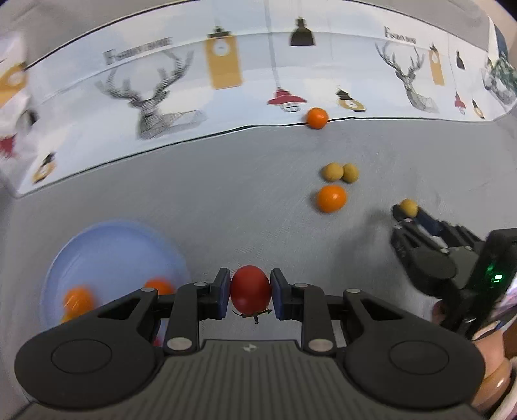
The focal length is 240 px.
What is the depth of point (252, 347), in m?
0.059
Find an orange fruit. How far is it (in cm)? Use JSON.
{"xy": [331, 199], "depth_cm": 28.3}
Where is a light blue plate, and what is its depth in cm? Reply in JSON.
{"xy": [112, 257], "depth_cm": 24.7}
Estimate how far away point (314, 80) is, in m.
0.432
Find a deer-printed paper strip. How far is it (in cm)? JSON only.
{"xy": [420, 102], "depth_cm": 45.5}
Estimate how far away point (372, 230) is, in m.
0.286
